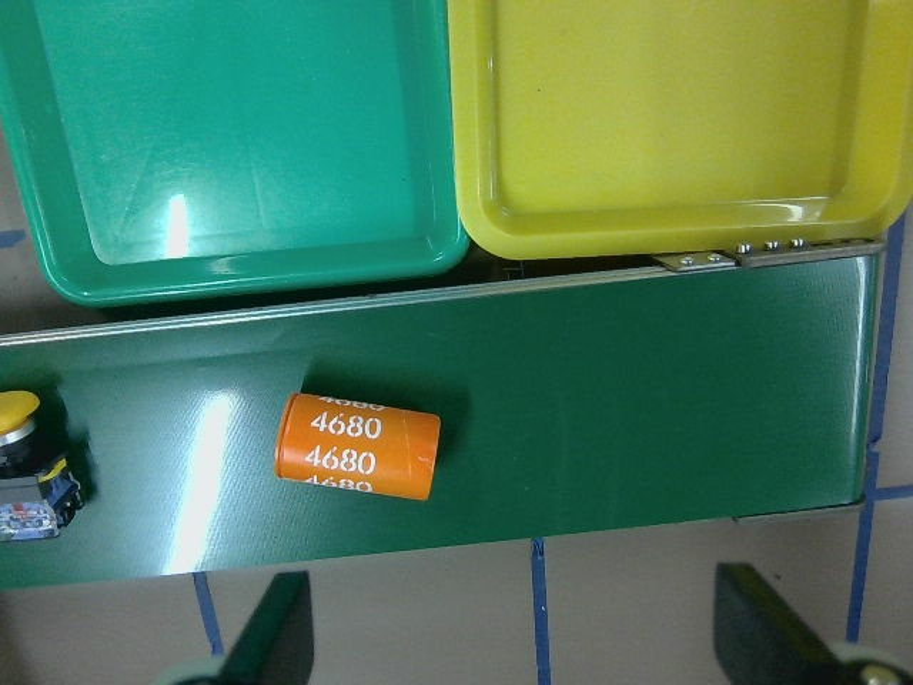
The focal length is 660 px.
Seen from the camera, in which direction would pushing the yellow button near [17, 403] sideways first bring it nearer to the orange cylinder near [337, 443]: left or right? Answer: right
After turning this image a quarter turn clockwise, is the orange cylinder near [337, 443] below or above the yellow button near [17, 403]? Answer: below
